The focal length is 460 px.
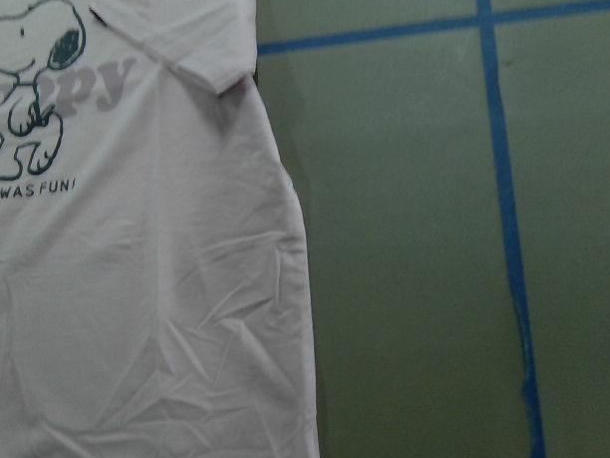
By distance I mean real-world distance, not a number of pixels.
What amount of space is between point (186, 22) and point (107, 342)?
0.857 feet

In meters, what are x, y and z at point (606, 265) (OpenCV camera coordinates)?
(0.187, 0.023, 0.285)

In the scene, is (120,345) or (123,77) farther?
(123,77)

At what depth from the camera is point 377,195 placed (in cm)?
32.1

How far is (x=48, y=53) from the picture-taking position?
39.9cm

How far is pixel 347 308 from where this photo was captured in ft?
1.017

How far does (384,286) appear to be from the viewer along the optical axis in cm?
30.8

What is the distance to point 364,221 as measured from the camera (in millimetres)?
320

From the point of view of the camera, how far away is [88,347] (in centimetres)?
33.8

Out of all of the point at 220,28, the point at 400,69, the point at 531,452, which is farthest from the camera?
the point at 220,28

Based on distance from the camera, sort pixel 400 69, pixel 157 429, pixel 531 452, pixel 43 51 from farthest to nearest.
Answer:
pixel 43 51 → pixel 400 69 → pixel 157 429 → pixel 531 452

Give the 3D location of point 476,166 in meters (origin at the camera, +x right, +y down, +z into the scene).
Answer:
(0.116, -0.043, 0.312)

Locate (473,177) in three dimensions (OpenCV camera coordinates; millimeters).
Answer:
(114, -35, 311)

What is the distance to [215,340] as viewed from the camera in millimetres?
322

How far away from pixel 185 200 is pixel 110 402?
154 mm

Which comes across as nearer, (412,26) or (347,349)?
(347,349)

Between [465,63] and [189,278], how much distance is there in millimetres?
251

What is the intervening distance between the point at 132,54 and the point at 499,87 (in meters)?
0.289

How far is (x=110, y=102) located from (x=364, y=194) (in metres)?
0.221

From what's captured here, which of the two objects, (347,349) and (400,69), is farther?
(400,69)

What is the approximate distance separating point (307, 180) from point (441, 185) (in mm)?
93

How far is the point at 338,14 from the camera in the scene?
35.5 centimetres

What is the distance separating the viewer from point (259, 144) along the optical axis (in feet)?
1.134
